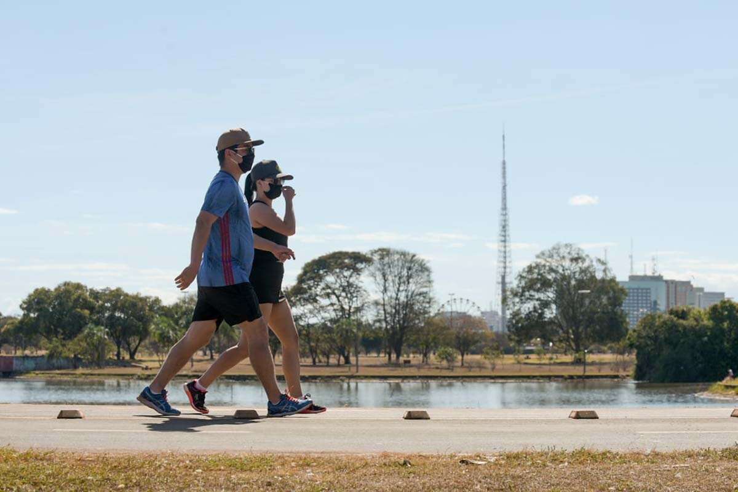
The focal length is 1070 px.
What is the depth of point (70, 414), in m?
8.602
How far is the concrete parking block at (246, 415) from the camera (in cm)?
861.7
